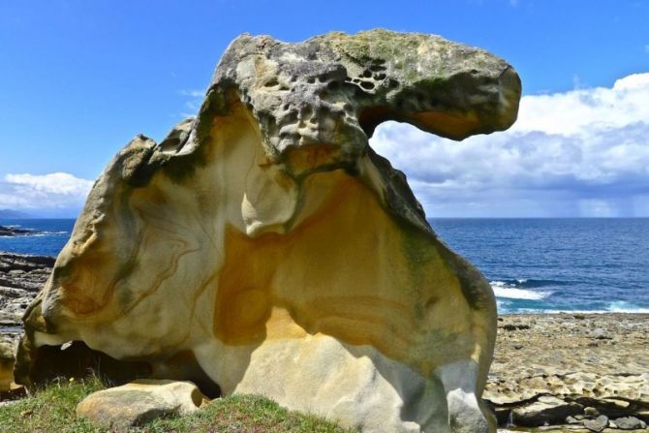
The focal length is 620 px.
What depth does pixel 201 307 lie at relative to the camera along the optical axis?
6363mm

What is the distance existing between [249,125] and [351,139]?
1.35 meters

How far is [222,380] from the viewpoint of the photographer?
20.7ft

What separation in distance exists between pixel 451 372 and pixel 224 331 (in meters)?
2.36

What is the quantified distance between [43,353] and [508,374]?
863 cm

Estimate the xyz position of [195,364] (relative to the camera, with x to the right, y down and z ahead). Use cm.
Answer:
(-137, 157, 654)

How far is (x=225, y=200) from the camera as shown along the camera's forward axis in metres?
6.15

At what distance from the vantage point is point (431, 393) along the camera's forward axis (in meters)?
5.71

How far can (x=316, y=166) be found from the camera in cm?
502

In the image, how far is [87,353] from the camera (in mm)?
7152

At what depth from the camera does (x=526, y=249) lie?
7875 centimetres

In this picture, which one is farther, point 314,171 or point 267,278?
point 267,278

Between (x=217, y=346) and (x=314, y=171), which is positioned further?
(x=217, y=346)

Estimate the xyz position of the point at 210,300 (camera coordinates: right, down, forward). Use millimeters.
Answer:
(-1174, 869, 6363)

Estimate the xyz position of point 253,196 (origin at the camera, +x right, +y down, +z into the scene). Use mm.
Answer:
(-672, -192, 5828)

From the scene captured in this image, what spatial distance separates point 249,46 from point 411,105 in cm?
153

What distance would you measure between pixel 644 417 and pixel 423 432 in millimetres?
6686

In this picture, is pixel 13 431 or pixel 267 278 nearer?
pixel 13 431

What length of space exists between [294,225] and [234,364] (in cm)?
167

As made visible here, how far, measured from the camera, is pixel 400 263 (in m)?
5.90

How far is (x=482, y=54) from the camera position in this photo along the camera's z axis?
531 centimetres
